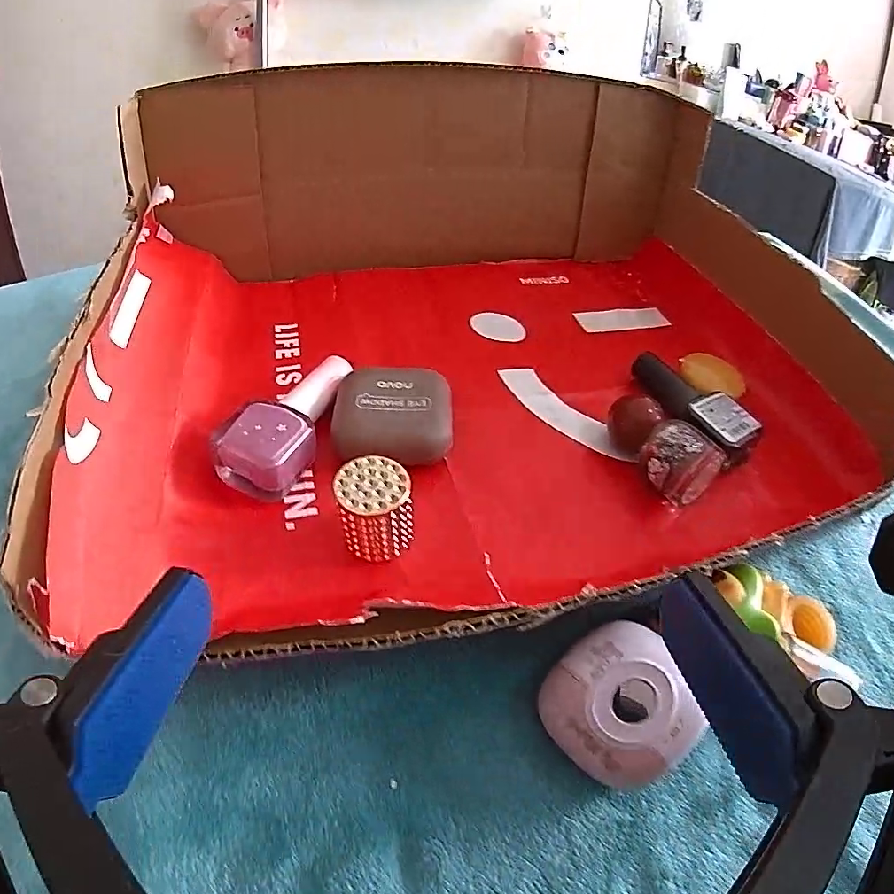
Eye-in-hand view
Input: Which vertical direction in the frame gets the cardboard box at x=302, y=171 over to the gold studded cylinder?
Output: down
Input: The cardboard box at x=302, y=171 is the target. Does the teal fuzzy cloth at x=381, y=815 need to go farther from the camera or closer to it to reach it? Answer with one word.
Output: farther
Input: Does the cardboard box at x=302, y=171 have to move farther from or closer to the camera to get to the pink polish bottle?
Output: closer
